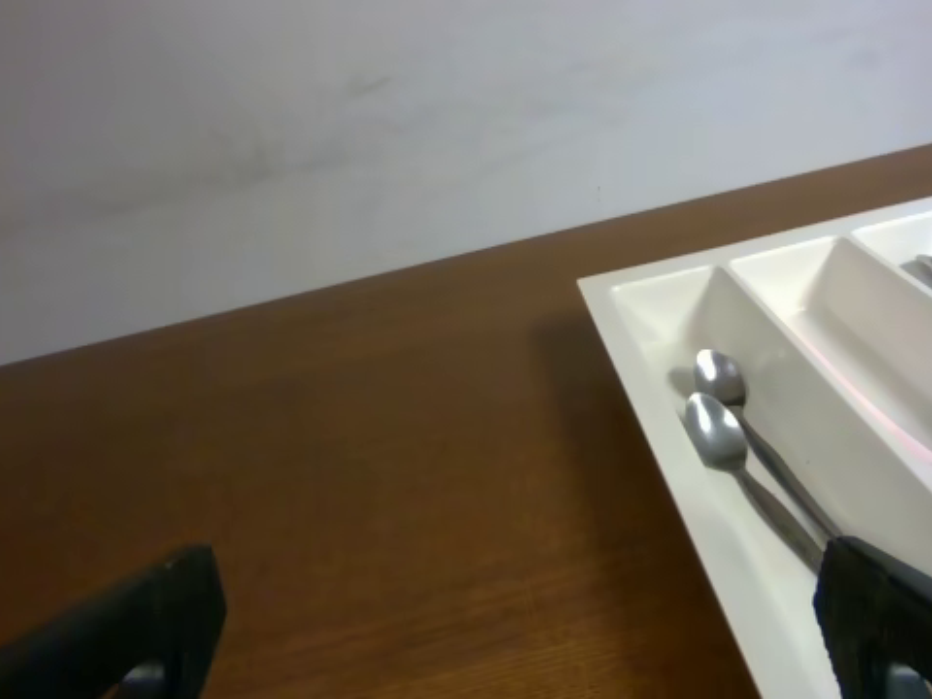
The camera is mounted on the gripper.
From the fingertips, how far forward (along the gripper axis) is the spoon located at <713, 428> in centimeters? Leave out the unit.

20.2

does the gripper need to shift left to line up with the spoon located at <713, 428>

No.

